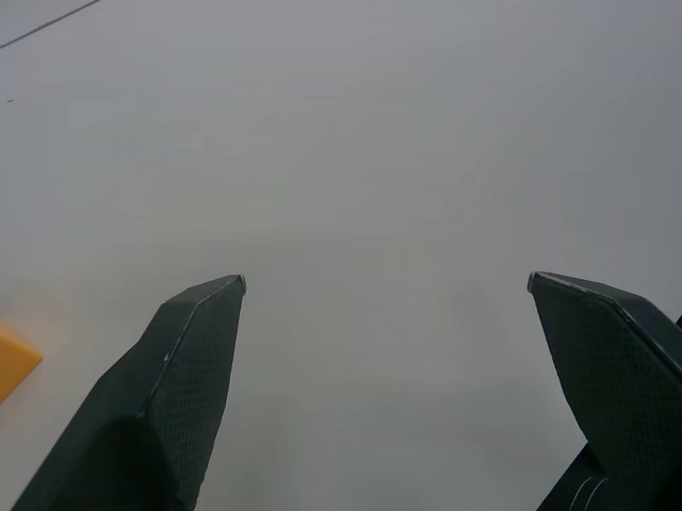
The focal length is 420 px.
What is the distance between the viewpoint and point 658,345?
0.203 ft

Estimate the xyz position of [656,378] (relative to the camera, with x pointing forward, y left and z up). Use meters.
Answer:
(0.061, -0.046, -0.018)

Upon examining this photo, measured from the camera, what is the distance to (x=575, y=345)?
80mm

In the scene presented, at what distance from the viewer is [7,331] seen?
14.1cm

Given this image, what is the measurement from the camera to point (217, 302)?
82 millimetres

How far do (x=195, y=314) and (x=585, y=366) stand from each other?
7.1 centimetres

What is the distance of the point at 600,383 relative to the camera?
7.3 centimetres

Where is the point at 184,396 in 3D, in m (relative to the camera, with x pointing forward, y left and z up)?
(0.064, 0.024, -0.022)

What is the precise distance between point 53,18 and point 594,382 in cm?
40.5

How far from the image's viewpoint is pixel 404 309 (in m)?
0.13

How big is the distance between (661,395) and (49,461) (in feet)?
0.28

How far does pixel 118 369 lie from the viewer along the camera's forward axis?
6.1cm

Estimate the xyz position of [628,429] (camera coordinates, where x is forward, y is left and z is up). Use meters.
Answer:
(0.066, -0.046, -0.028)

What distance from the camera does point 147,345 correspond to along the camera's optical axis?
0.210 feet

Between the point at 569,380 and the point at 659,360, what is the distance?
2.3 centimetres

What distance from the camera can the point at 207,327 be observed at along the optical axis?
0.246 feet

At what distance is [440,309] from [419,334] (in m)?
0.01
